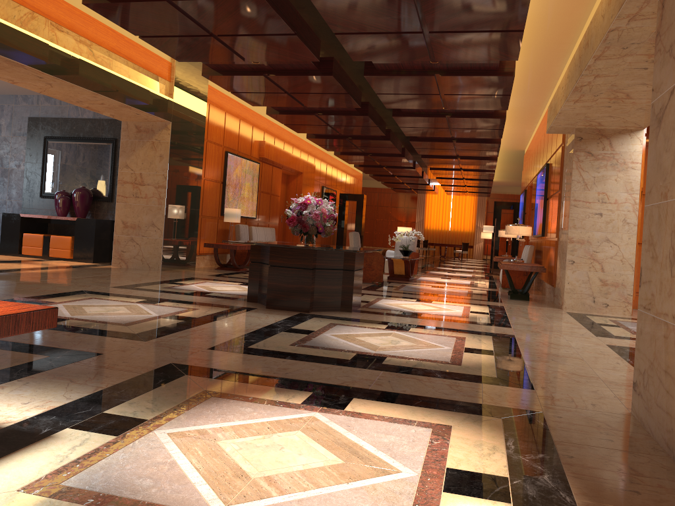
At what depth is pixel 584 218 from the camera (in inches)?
343

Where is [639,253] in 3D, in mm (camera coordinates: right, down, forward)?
(4937, 398, 9541)

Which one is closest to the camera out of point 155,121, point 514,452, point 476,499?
point 476,499

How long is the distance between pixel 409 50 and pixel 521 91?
5.85 metres

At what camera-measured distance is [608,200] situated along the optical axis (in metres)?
8.64

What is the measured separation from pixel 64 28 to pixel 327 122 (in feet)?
18.9

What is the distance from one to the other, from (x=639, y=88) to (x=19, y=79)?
791 cm

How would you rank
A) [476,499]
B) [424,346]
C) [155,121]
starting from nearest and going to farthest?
[476,499], [424,346], [155,121]

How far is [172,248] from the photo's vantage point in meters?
11.0

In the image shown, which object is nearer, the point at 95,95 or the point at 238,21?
the point at 238,21

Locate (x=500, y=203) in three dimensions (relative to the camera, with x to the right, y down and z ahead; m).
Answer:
(6.03, -0.98, 21.59)

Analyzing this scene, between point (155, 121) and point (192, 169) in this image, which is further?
point (192, 169)

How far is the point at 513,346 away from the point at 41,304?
462cm

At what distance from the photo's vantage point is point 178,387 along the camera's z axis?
10.6 feet

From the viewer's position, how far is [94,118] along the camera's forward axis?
40.5 feet

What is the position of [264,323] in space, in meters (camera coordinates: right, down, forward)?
(-0.70, 0.90, 5.64)

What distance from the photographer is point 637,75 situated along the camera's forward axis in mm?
5965

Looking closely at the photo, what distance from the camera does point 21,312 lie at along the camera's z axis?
221cm

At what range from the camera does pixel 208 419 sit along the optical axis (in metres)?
2.75

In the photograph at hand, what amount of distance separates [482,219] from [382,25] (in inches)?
1078

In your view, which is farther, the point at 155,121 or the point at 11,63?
the point at 155,121

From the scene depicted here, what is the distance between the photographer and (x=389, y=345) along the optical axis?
4.92 m

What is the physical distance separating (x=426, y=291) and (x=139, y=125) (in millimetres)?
6097
